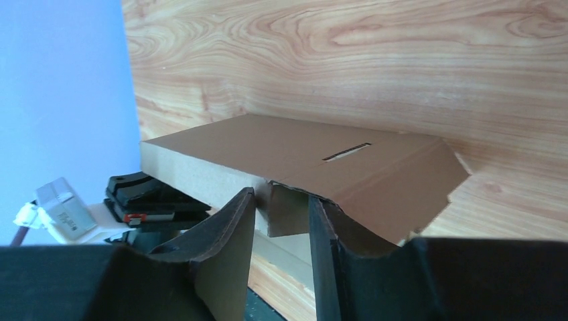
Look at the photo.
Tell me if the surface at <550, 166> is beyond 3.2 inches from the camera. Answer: yes
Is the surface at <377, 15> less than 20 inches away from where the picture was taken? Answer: yes
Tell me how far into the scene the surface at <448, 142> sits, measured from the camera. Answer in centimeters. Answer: 20 centimeters
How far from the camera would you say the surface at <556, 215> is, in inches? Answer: 7 inches
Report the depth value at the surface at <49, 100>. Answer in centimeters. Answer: 60 centimeters
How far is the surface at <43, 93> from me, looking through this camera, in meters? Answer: 0.59 meters
